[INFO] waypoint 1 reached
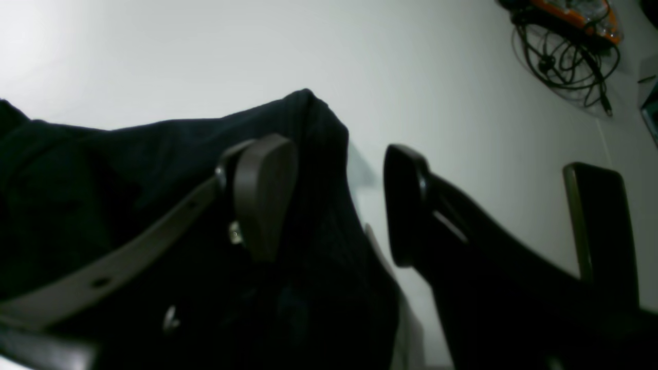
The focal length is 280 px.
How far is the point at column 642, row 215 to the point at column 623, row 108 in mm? 143 millimeters
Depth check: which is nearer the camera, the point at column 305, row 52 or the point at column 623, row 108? the point at column 305, row 52
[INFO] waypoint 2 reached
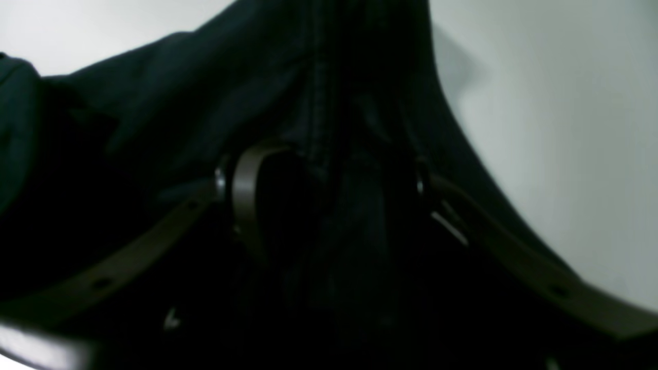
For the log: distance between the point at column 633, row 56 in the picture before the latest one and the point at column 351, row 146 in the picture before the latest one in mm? 478 millimeters
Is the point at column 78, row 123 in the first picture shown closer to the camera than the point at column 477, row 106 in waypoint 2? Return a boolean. false
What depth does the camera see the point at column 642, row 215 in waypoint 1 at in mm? 310 millimeters
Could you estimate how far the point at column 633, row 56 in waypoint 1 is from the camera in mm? 398 millimeters
